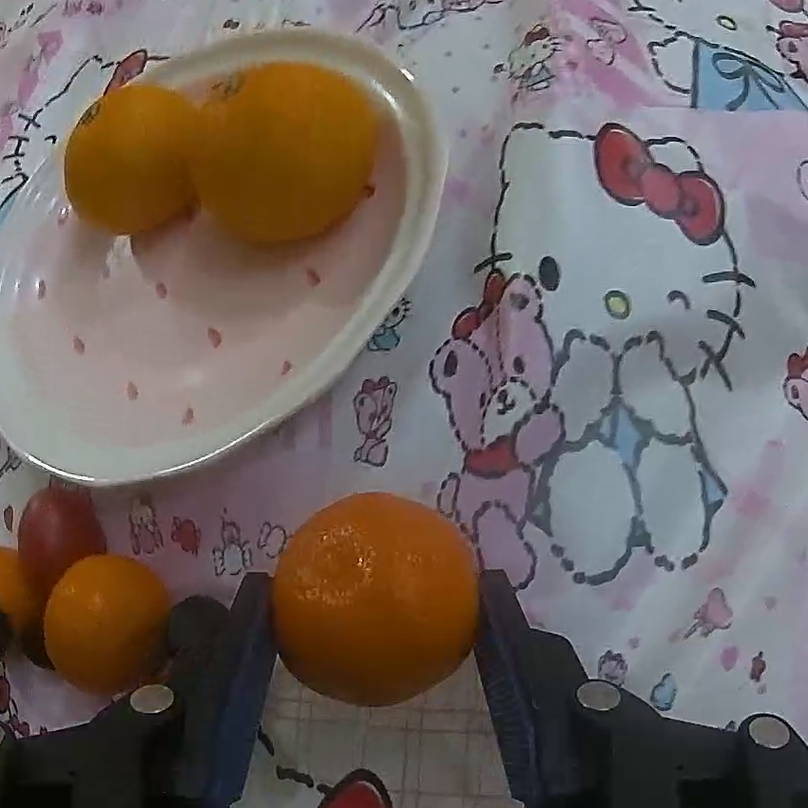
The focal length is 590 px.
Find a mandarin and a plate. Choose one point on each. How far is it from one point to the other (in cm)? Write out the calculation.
Mandarin: pixel (375, 586), depth ≈ 10.0 cm
Plate: pixel (125, 358), depth ≈ 20.6 cm
Gap in the image plane ≈ 10.9 cm
Depth gap = 20.6 - 10.0 = 10.6 cm
Total distance = √(gap in the image plane² + depth gap²) = √(10.9² + 10.6²) = 15.2 cm
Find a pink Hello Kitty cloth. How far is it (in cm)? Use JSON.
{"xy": [770, 345], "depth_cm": 14.0}
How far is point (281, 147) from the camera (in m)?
0.16
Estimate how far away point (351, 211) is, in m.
0.19
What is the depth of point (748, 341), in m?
0.14
